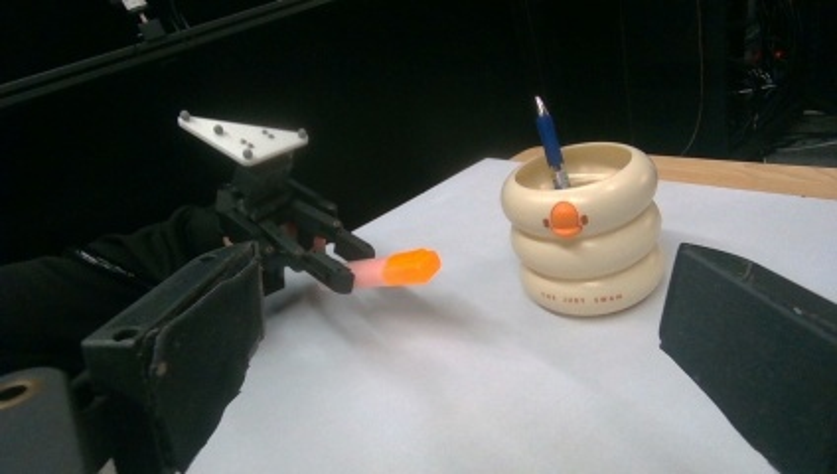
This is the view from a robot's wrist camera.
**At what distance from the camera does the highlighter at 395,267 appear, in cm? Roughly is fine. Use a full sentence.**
The estimated depth of the highlighter at 395,267 from the camera is 30 centimeters.

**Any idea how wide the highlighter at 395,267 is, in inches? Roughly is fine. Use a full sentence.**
A gripper closing on the highlighter at 395,267 needs an opening of about 1 inch.

